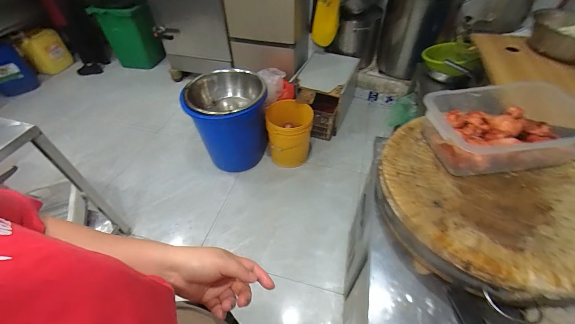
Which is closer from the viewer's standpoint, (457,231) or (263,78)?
(457,231)

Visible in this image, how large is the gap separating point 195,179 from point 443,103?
5.266ft

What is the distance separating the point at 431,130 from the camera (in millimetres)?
650

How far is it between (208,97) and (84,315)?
161.6 cm

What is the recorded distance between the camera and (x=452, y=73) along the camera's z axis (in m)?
1.467

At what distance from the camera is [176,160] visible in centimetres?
199.6

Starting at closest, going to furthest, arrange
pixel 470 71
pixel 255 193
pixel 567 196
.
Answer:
1. pixel 567 196
2. pixel 470 71
3. pixel 255 193

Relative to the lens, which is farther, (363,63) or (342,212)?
(363,63)

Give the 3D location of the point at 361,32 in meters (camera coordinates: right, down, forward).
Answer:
(0.587, -1.028, 2.109)

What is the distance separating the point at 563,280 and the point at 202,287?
578 mm

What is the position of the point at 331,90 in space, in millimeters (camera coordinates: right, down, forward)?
(318, -521, 1925)

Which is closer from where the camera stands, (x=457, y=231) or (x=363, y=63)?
(x=457, y=231)

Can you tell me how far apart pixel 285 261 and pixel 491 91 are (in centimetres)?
119.9

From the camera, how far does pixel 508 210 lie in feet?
1.763

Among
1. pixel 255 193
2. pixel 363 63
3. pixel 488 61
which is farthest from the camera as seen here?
pixel 363 63

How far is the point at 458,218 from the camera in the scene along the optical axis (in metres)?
0.528

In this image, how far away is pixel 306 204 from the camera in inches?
68.20

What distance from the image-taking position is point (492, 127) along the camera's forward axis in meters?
0.630

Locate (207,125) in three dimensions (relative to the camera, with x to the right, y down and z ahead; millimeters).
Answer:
(-454, -210, 1514)

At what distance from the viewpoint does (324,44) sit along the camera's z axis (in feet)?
8.215

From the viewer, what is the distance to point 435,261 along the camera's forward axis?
536 mm

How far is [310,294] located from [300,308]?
85mm

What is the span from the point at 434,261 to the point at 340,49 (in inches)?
82.77
